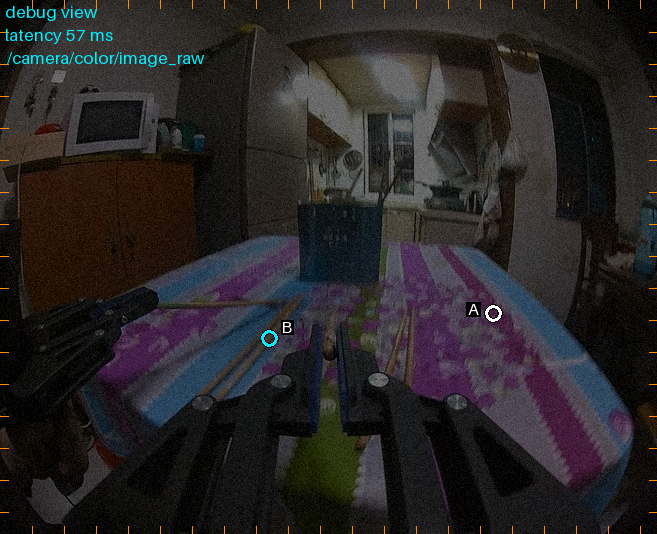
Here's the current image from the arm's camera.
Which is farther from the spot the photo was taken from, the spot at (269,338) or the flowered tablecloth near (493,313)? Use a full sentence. In this photo, of the spot at (269,338) and the flowered tablecloth near (493,313), the more distant one is the flowered tablecloth near (493,313).
